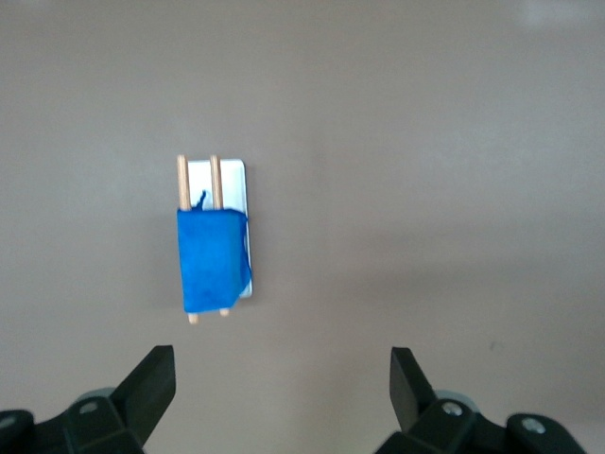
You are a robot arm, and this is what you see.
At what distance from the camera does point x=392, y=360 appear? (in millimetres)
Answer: Approximately 172 mm.
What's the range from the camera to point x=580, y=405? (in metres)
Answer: Approximately 0.705 m.
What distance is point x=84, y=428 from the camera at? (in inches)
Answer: Approximately 3.9 in.
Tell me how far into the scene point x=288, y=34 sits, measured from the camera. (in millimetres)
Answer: Approximately 632 mm.
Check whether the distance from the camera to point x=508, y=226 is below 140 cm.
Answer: Yes.
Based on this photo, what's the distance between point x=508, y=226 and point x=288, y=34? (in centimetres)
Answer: Approximately 52.4 cm.
